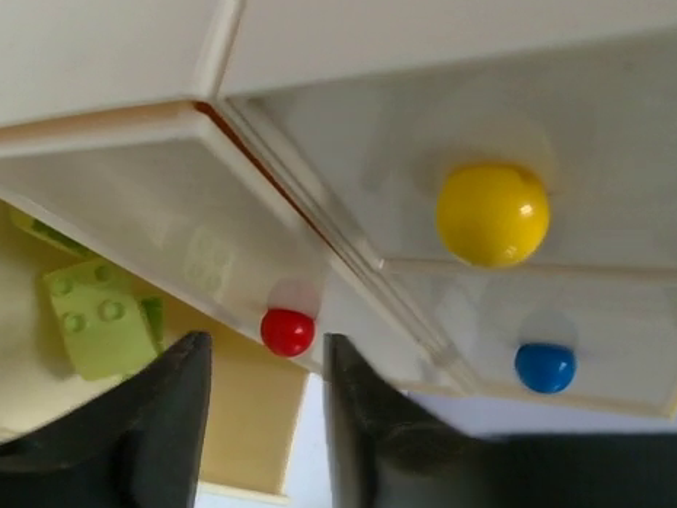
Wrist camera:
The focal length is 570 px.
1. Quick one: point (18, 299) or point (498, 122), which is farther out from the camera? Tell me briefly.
For point (498, 122) versus point (18, 299), the deeper object is point (18, 299).
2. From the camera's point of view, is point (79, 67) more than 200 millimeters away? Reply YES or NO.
NO
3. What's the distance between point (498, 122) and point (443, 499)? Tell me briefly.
From point (498, 122) to point (443, 499) it is 56 millimeters.
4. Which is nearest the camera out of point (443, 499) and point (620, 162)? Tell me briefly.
Looking at point (443, 499) and point (620, 162), what sits nearer the lens is point (443, 499).
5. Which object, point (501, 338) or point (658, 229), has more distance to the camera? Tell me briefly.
Between point (501, 338) and point (658, 229), the object deeper in the scene is point (501, 338).
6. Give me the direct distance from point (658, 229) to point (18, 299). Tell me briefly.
Measured in 3D, the distance from point (658, 229) to point (18, 299) is 223 millimeters.
